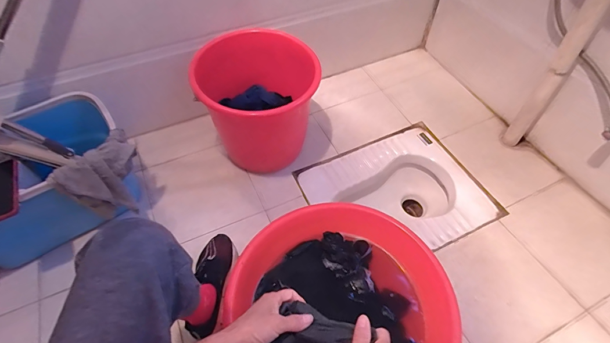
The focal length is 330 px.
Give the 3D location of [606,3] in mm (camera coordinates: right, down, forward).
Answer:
(716, -399, 787)

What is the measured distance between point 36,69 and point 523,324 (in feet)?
4.584

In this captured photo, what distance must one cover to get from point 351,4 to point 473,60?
1.892 feet

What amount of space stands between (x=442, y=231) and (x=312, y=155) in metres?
0.476

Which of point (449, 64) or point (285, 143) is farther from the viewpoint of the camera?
point (449, 64)

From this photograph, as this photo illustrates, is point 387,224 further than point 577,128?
No

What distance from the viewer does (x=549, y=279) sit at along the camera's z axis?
861 mm

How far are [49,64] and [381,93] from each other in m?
1.094

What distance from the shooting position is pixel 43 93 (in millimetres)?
947

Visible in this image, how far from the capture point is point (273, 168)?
1.054 metres

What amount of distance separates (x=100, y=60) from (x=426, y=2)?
1203 millimetres

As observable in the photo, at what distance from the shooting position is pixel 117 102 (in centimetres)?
106.9

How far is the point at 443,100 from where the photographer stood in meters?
1.338

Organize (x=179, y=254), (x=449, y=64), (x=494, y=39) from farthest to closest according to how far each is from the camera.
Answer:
(x=449, y=64), (x=494, y=39), (x=179, y=254)

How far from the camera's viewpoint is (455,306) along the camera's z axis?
70.2 centimetres

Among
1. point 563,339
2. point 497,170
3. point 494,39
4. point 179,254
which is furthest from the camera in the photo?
point 494,39

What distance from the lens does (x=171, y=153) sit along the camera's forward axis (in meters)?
1.153

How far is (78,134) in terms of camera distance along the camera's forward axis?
97.7cm

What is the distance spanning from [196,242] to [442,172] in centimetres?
83.6

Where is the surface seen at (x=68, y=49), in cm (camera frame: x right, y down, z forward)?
(-61.4, -31.6, 86.0)

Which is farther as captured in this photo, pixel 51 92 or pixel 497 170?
pixel 497 170

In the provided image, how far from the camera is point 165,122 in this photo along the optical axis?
121.9 cm

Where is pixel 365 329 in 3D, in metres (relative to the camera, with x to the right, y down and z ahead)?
(0.080, 0.210, 0.441)
